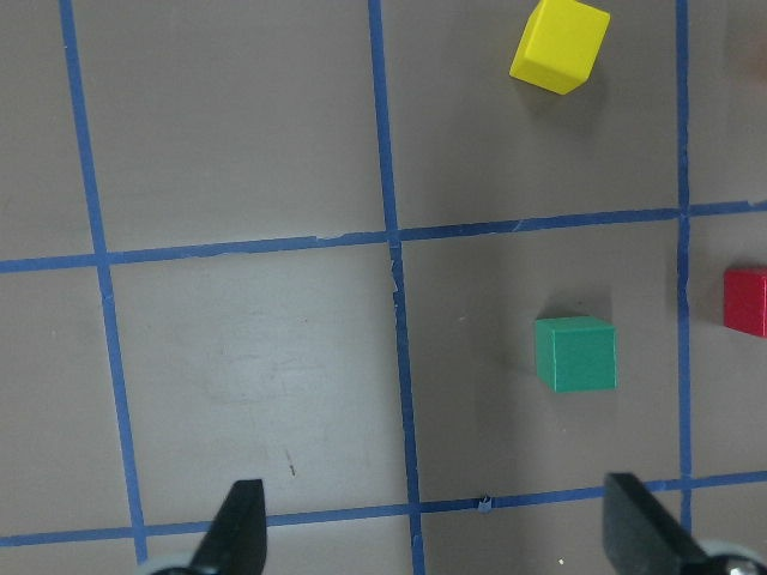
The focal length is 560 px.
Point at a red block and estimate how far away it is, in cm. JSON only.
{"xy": [747, 282], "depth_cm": 44.2}
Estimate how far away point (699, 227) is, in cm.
46.5
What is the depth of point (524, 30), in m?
0.441
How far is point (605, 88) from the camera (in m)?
0.448
